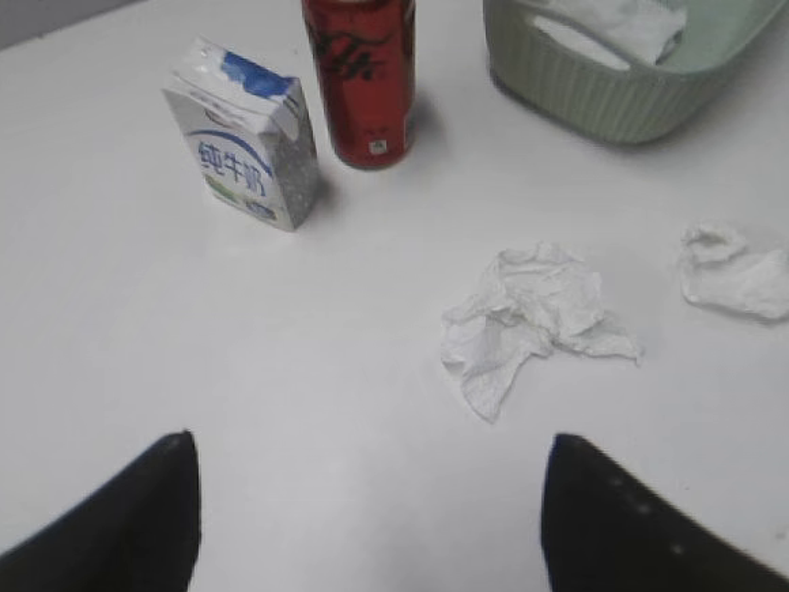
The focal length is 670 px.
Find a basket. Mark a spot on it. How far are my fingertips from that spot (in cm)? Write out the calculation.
Where the fingertips would meet: pixel (369, 488), depth ≈ 12.0 cm
Basket: pixel (633, 105), depth ≈ 36.9 cm
Forward = object depth - fingertip depth = 36.9 - 12.0 = 24.9 cm
Right of the fingertips ≈ 14.9 cm
Down from the fingertips ≈ -14.3 cm
Straight-line distance = √(forward² + right² + down²) = √(24.9² + 14.9² + (-14.3)²) = 32.3 cm
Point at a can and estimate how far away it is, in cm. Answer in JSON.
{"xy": [361, 40], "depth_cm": 32.4}
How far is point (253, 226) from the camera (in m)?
0.422
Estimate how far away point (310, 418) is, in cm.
37.1
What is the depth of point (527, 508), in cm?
34.6
